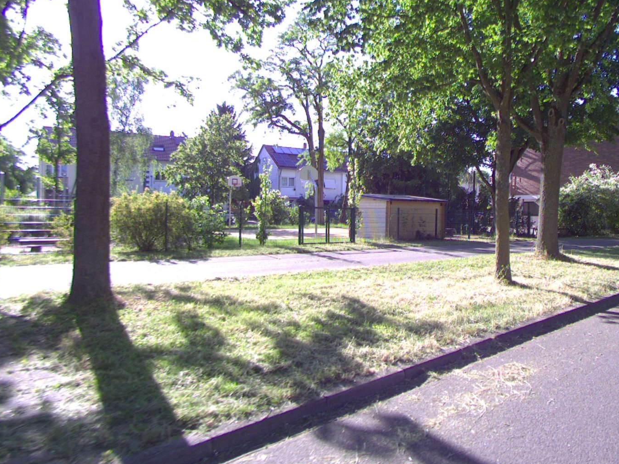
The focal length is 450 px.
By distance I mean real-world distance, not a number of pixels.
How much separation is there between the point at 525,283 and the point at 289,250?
7875 mm

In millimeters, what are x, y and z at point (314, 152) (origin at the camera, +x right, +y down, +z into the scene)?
(497, -6539, 38519)

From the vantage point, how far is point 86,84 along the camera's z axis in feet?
20.5

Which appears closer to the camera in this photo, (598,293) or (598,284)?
(598,293)

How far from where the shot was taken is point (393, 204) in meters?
20.7

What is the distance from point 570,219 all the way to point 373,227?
51.1ft

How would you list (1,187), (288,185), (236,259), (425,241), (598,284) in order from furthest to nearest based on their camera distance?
(288,185) → (1,187) → (425,241) → (236,259) → (598,284)

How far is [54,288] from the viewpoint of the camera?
784cm

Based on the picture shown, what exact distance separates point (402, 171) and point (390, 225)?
1858cm

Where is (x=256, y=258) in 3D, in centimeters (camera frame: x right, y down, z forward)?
(-148, 72, 1284)

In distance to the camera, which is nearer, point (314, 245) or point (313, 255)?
point (313, 255)

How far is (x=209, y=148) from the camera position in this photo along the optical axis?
3708 cm

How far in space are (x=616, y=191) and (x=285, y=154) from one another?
129 ft

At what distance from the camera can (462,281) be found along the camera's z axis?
915 centimetres

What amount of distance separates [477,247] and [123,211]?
1264 centimetres

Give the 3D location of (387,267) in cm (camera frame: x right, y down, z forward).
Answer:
(191, 85, 1107)

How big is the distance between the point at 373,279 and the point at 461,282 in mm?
1718

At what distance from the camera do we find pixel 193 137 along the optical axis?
129 ft

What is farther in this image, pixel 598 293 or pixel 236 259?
pixel 236 259

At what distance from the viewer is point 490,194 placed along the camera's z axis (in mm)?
30233

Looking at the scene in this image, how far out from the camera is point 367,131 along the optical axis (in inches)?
1460

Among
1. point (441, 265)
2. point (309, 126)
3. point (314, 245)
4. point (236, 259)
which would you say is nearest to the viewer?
point (441, 265)

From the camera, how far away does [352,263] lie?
12.0 meters
